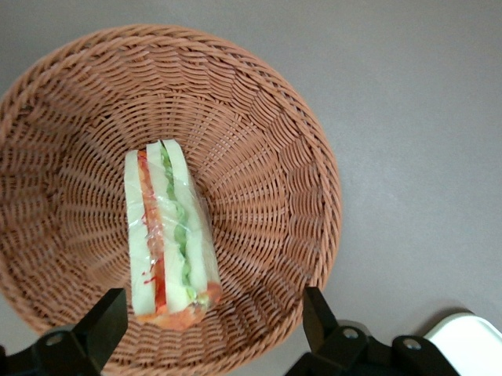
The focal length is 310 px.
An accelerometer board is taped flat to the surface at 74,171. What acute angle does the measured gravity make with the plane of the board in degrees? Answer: 85 degrees.
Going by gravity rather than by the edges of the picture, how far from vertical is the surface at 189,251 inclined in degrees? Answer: 40 degrees.
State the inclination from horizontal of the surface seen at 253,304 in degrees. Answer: 61 degrees.
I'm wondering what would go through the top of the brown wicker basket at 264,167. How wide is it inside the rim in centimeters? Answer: 27 cm.
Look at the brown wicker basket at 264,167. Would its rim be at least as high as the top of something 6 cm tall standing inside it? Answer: No.
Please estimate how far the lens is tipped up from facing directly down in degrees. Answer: 9 degrees.
